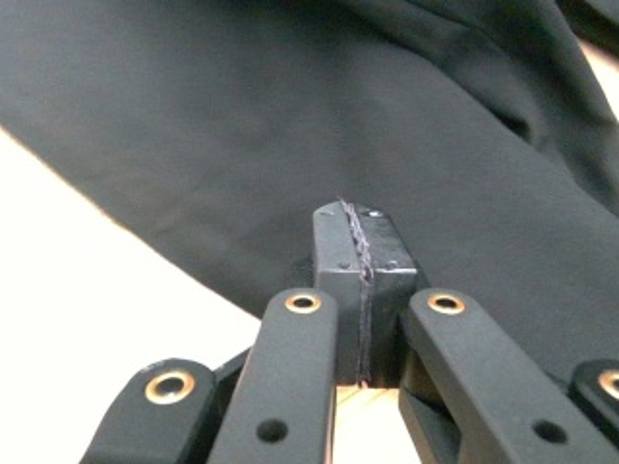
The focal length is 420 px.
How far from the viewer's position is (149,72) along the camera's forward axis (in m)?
0.149

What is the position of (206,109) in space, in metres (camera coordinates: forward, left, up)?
(0.149, 0.037, 0.044)

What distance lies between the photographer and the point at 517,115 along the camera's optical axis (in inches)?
6.52

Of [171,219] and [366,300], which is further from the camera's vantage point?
[171,219]

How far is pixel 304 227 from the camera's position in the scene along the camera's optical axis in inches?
5.18

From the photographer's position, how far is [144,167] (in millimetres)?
137

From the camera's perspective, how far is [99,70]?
147mm

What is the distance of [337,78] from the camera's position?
163 millimetres

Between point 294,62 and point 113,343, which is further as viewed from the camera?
point 294,62

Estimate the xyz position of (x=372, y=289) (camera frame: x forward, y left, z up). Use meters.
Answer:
(0.079, -0.012, -0.011)

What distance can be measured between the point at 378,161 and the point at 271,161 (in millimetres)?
39

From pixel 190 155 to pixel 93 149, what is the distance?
0.101 feet

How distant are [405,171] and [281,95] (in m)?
0.054

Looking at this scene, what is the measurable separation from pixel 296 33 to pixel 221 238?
0.292 feet

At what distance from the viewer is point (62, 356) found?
11.1 cm

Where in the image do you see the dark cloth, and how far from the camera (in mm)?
(438,145), 156 mm

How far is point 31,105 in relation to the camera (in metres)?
0.139

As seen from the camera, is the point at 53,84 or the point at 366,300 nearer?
the point at 366,300
